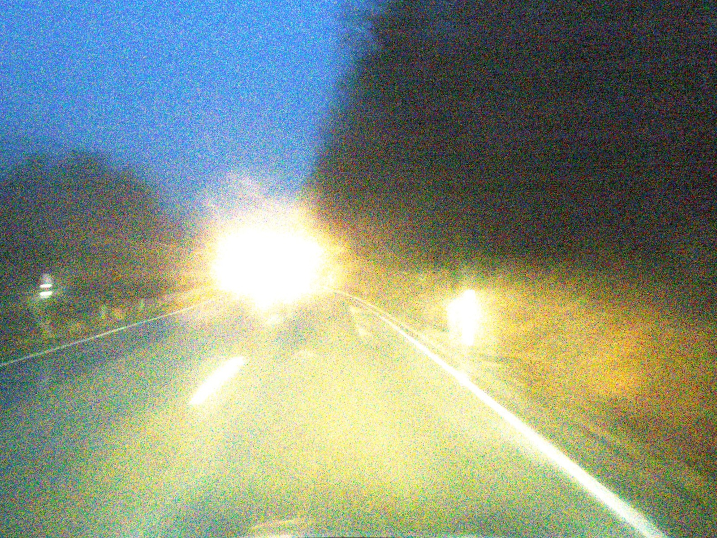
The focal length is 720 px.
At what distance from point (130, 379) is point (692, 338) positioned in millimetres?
7263

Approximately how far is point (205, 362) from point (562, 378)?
17.6 ft

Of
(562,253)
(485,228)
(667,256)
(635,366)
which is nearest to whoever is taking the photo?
(635,366)

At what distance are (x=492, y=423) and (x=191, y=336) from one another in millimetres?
9949

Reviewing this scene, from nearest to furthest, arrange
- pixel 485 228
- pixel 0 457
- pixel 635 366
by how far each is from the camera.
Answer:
pixel 0 457 < pixel 635 366 < pixel 485 228

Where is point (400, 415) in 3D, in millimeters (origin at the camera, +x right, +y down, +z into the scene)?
(434, 1447, 7495)

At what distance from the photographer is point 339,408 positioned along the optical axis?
7.87 metres

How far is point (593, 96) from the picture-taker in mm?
17104

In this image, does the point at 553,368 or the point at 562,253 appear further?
the point at 562,253

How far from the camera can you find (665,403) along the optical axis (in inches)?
310

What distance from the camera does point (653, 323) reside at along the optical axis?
34.8 feet

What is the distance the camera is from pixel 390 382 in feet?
31.8

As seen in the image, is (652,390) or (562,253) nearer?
(652,390)

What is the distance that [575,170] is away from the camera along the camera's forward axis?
715 inches

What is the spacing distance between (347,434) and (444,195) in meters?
27.8

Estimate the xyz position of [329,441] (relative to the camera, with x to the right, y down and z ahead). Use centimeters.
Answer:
(-26, 148, 653)

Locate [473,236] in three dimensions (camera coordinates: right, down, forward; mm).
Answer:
(4383, -1194, 27617)

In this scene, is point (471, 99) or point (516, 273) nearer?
point (516, 273)

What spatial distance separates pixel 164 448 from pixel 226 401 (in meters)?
2.03

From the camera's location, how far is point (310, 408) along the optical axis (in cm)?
780

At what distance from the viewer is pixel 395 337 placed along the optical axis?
16.3 meters

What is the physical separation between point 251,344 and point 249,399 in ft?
19.8

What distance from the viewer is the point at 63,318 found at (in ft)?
50.7
